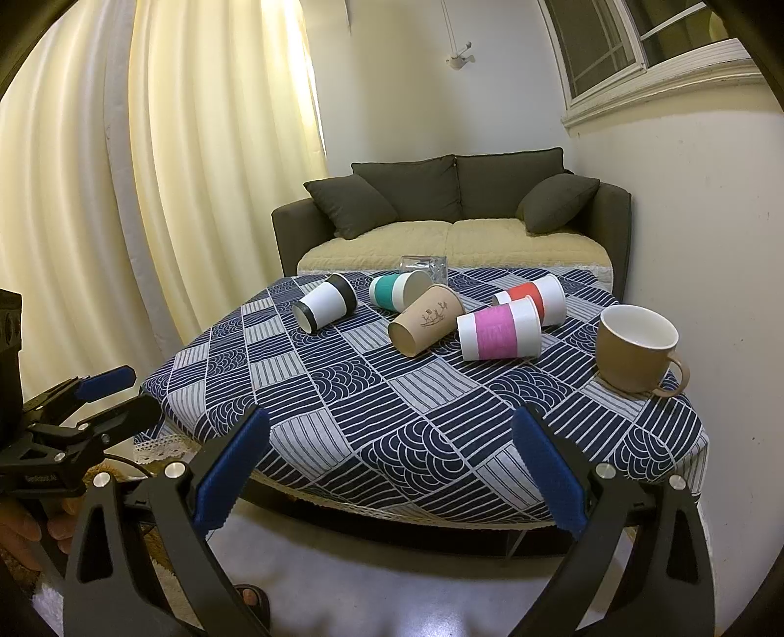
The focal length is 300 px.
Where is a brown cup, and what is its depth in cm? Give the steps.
Position in the image: (428, 319)
Endpoints: (397, 349), (457, 295)
Size in pixels = √((457 - 397)² + (349 - 295)²) = 81 px
True size ≈ 10.5 cm
Distance from the camera = focal length · true size / size in pixels = 300 · 10.5 / 81 = 38.9 cm
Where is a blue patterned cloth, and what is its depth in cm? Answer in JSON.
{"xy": [377, 432], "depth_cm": 27.3}
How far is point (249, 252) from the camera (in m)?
1.221
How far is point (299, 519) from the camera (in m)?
0.557
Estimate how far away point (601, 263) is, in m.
0.781
